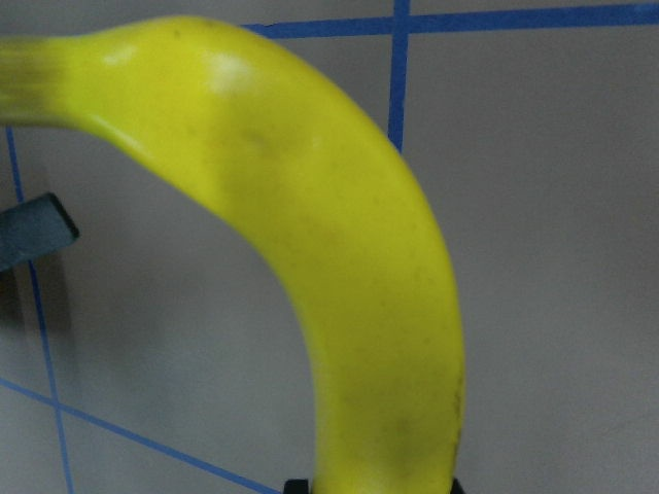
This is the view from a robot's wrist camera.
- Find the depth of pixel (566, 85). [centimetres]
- 26.0 cm
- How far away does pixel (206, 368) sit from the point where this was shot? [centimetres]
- 44.0 cm
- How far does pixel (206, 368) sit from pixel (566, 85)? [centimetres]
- 36.5 cm
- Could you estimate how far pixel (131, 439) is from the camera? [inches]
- 20.5 in
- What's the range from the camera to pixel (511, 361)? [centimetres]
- 31.3 cm
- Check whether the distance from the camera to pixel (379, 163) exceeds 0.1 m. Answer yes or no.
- no
